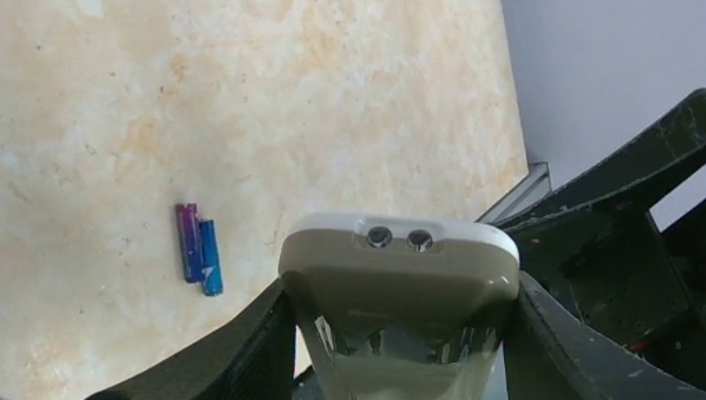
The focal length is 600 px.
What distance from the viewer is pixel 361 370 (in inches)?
5.67

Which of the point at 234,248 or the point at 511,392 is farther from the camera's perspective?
the point at 234,248

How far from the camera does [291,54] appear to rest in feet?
1.360

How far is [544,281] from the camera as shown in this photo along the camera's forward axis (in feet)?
0.792

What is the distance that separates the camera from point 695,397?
72mm

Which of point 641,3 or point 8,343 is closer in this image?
point 8,343

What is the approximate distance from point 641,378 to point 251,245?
1.027 feet

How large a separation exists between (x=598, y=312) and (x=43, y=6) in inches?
10.82

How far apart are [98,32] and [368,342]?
23.9 cm

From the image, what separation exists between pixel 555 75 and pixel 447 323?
718 millimetres

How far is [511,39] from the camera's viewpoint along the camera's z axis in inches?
30.95

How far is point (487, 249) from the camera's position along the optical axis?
4.67 inches

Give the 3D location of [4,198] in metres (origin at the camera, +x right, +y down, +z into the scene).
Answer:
(-0.146, 0.000, 0.264)

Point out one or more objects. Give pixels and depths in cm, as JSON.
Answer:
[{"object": "table", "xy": [87, 42], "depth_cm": 29.8}]

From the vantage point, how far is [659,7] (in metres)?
0.677

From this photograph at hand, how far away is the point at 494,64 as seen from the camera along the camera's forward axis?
71.1 centimetres

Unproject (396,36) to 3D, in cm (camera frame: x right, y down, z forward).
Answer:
(4.0, -14.4, 52.8)

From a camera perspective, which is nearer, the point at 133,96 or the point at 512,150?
the point at 133,96
